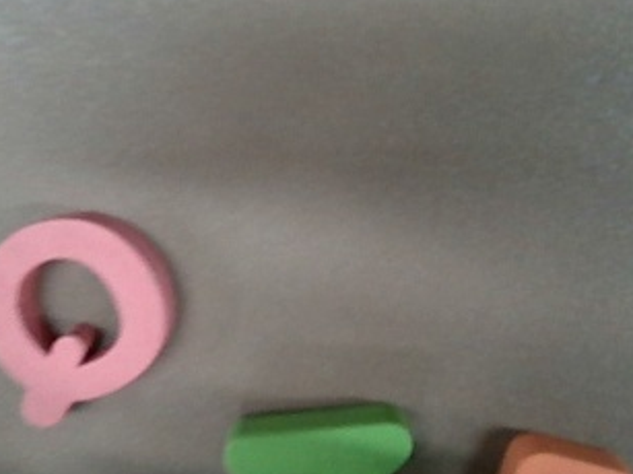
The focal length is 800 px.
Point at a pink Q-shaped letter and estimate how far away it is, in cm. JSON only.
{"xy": [52, 369], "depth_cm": 14.1}
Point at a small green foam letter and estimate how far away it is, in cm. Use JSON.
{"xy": [337, 454], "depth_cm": 13.7}
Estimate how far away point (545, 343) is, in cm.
13.5
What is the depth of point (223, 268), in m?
0.139
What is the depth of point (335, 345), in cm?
14.0
